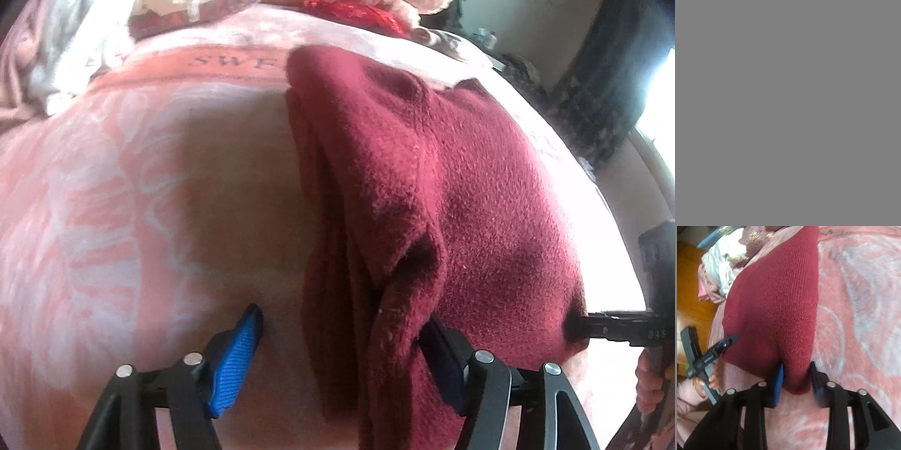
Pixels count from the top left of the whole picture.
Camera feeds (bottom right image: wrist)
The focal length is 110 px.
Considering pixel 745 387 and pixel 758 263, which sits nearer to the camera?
pixel 758 263

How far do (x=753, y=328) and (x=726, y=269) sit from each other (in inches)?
22.42

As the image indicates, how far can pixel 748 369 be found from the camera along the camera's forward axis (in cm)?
15.7

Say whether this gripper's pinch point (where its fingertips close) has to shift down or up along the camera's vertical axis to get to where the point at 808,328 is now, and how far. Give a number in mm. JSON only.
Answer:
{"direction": "up", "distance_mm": 47}

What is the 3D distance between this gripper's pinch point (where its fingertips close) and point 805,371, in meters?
0.023

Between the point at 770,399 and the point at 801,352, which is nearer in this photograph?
the point at 770,399

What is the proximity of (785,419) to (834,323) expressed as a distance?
6.47 inches

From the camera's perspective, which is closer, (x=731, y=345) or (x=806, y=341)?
(x=806, y=341)

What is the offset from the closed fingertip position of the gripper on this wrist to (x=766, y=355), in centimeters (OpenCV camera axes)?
(-3.9, -1.7, 0.2)

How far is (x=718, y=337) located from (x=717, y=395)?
364 mm

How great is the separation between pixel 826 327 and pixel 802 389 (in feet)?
0.259

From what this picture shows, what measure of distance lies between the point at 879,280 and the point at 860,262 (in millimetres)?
49

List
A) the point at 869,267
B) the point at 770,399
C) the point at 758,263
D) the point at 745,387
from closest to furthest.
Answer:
the point at 770,399 → the point at 869,267 → the point at 758,263 → the point at 745,387

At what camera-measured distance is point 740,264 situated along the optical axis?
519mm

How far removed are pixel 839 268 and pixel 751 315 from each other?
16.3 centimetres

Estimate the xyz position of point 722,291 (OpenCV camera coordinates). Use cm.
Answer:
(-40.7, -28.2, 50.7)

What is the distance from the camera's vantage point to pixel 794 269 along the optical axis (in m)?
0.109

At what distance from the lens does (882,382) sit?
0.232ft

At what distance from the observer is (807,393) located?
123mm

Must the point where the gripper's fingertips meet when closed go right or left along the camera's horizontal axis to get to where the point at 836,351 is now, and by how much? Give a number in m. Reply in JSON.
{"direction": "right", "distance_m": 0.044}

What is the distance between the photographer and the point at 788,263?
113 mm

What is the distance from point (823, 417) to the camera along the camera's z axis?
0.102 metres

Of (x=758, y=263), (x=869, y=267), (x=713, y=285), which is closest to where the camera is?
(x=869, y=267)

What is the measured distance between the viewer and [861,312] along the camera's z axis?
10.2cm

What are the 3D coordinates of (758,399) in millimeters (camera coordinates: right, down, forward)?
(-21, 41, 60)

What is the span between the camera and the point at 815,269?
0.116 meters

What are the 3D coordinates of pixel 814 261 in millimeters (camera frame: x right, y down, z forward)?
(32, -104, 114)
